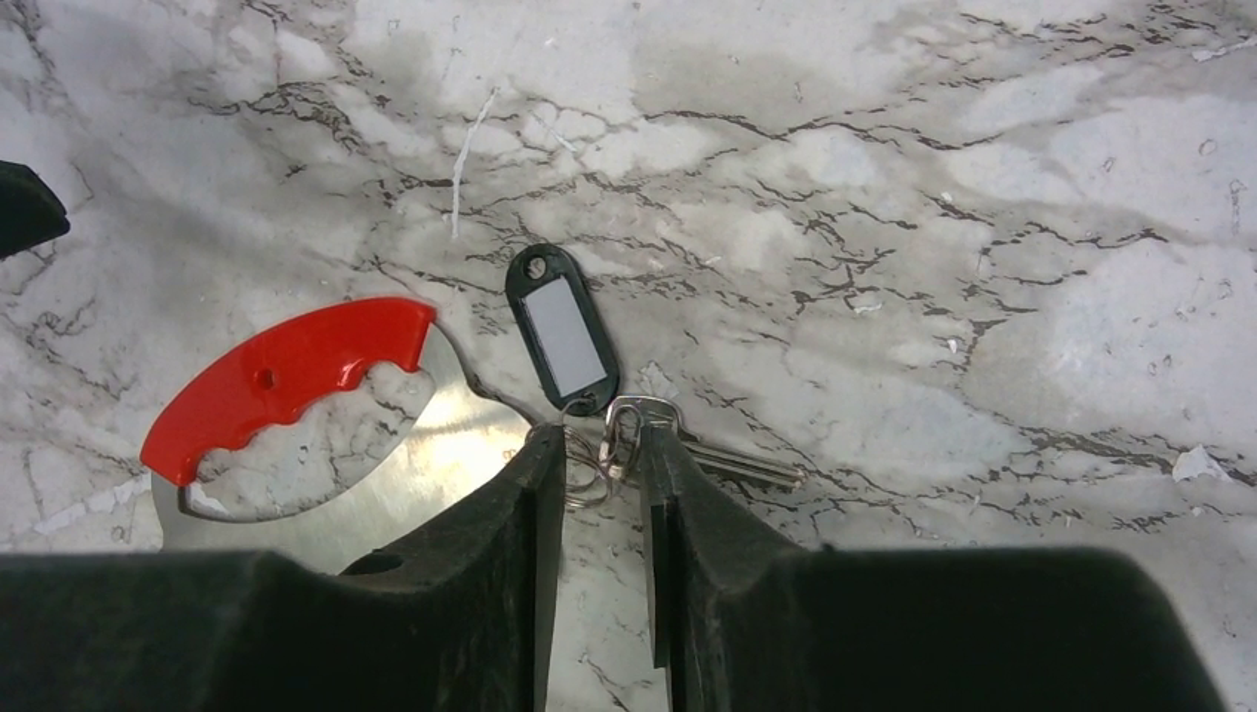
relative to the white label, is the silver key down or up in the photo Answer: down
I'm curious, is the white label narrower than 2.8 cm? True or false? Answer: true
